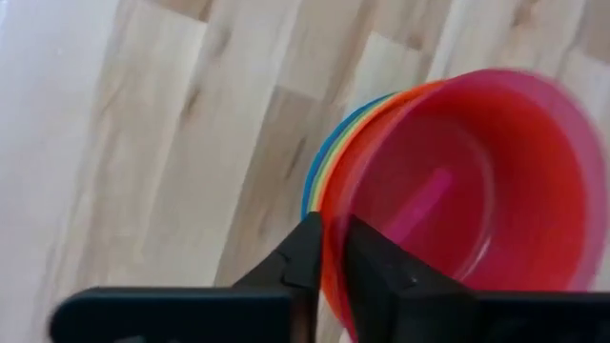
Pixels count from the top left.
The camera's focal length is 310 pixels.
which nearer the surface at column 298, row 177 vs the pink bowl @ column 468, row 181	The pink bowl @ column 468, row 181.
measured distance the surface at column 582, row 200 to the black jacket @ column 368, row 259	Not found.
direct distance the surface at column 22, row 145–the surface at column 370, row 125	17.5 cm.
the surface at column 563, row 148 depth estimate	12.9 cm.
